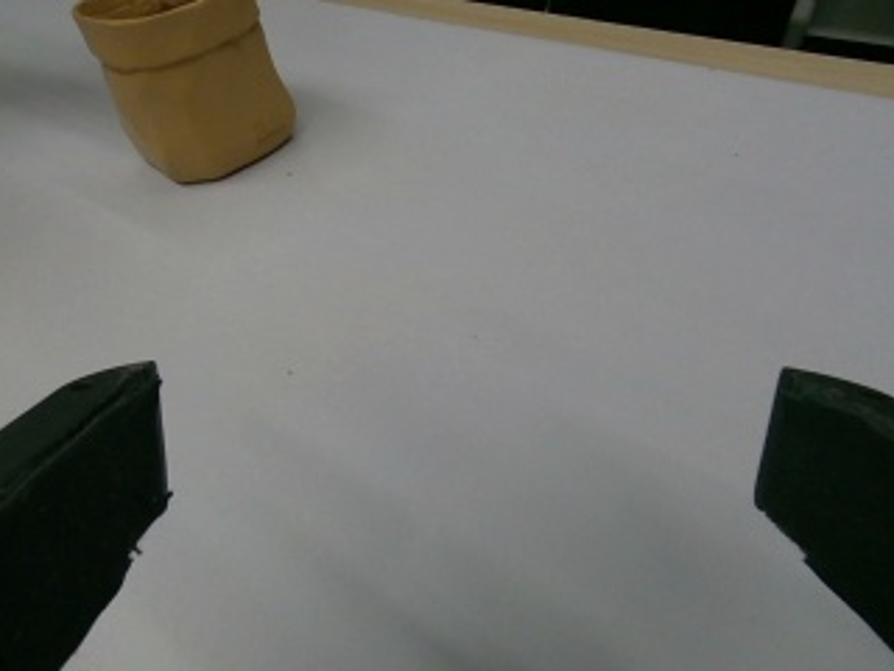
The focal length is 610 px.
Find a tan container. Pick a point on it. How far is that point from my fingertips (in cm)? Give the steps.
Where the fingertips would meet: at (446, 370), depth ~ 11.2 cm
Tan container: at (199, 93), depth ~ 26.7 cm
Ahead = object depth - fingertip depth = 26.7 - 11.2 = 15.5 cm
Right of the fingertips ~ -9.7 cm
Down from the fingertips ~ -11.3 cm
Straight-line distance = sqrt(ahead**2 + right**2 + down**2) = sqrt(15.5**2 + (-9.7)**2 + (-11.3)**2) = 21.5 cm
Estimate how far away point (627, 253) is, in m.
0.23
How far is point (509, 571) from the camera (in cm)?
15.3
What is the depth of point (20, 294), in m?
0.25
